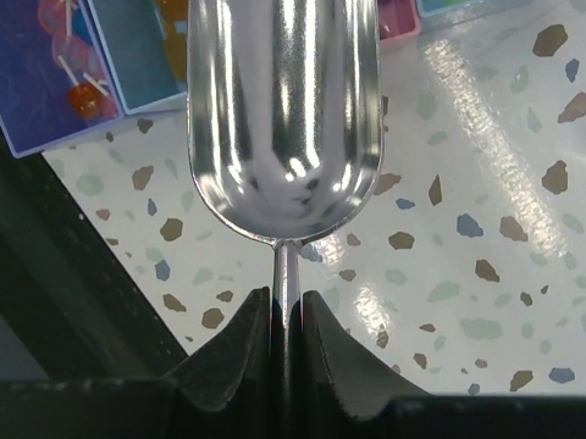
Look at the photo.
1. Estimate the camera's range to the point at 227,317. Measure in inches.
13.5 inches.
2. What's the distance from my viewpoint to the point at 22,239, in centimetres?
35.0 centimetres.
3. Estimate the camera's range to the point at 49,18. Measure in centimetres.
30.4 centimetres.
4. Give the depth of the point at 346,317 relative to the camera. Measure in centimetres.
32.8 centimetres.
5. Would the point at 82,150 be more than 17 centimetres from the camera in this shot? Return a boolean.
True
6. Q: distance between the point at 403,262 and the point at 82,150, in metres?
0.230 metres.
